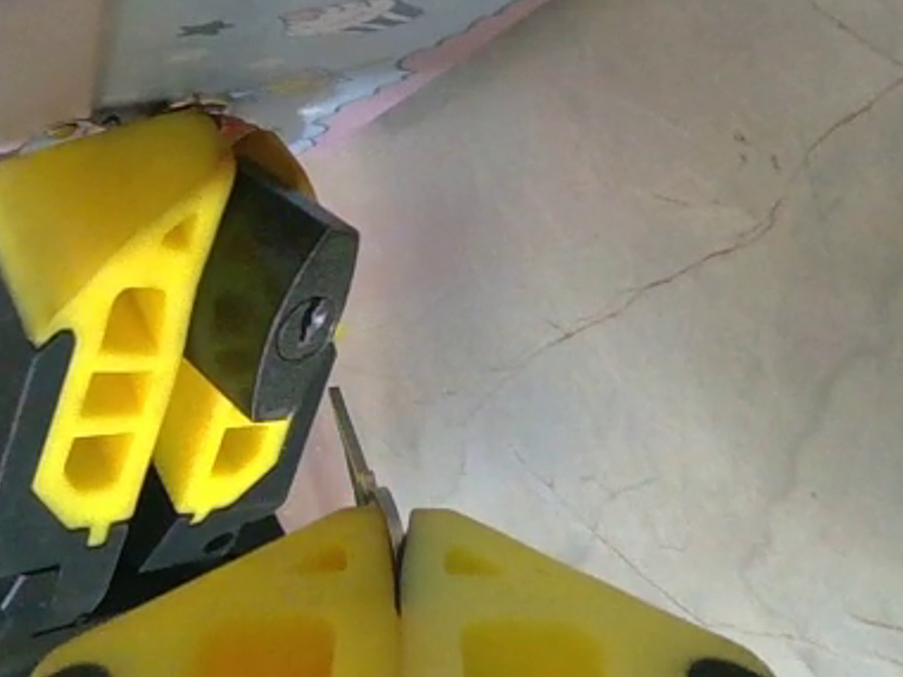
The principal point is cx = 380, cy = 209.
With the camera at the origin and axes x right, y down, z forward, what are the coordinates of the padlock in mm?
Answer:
(-15, 9, 131)
